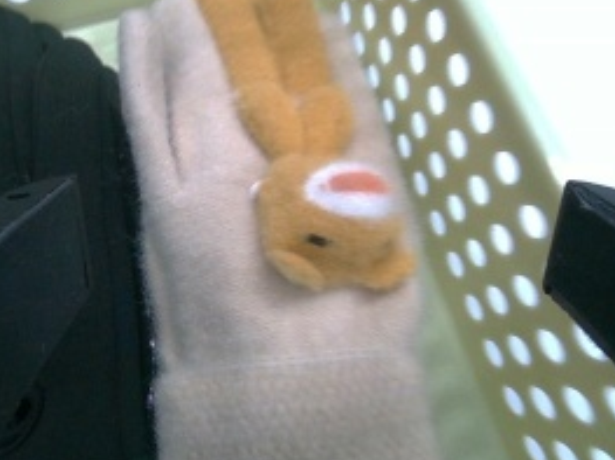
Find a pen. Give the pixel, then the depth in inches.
can't see any pen
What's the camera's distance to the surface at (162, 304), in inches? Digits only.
5.7
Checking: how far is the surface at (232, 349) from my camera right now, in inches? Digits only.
5.2
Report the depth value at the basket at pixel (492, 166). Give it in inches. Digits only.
5.4
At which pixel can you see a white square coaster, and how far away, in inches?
not in this picture
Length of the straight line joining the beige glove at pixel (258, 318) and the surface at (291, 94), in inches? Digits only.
3.0
